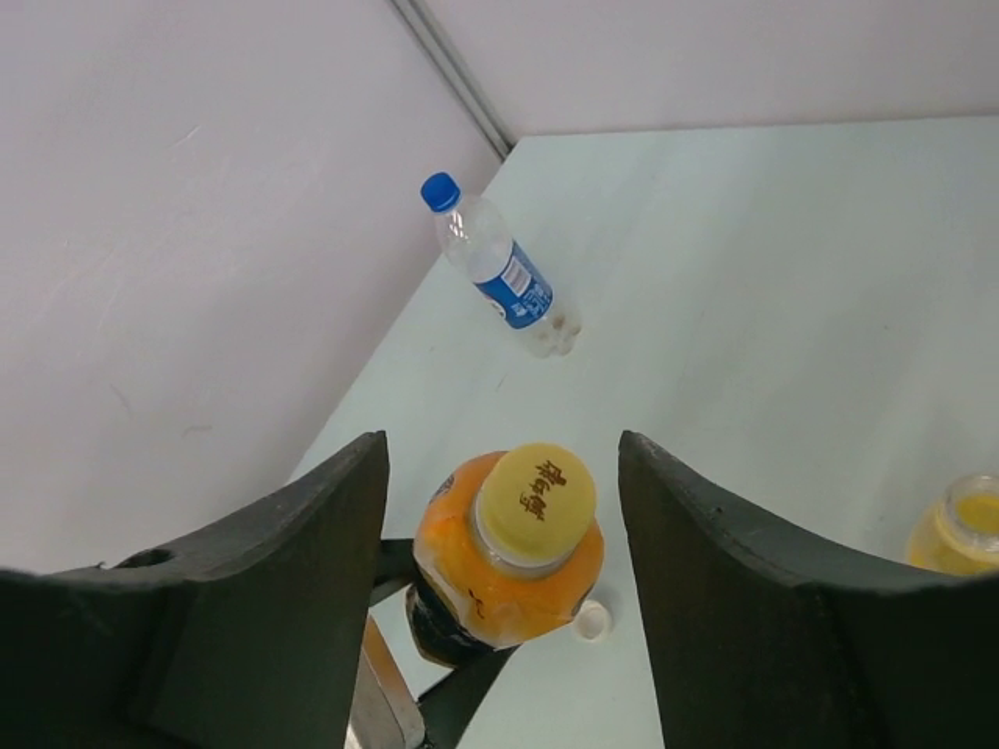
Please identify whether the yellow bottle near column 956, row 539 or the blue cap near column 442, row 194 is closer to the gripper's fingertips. The yellow bottle.
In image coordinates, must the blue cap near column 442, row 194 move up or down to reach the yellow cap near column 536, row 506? Down.
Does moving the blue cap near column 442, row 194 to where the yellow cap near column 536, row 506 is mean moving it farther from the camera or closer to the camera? Closer.
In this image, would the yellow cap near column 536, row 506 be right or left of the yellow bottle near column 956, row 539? Left.
